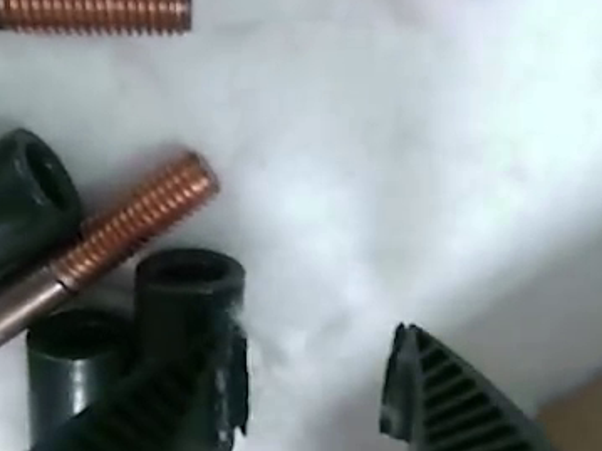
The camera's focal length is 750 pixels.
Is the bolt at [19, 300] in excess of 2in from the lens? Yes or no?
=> yes
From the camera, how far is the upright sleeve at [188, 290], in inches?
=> approx. 4.6in
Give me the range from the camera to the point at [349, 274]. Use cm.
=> approx. 12.9cm
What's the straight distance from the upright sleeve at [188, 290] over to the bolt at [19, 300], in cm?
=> approx. 2.6cm
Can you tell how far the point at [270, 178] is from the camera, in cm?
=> approx. 12.3cm
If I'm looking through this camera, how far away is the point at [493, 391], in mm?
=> approx. 111mm
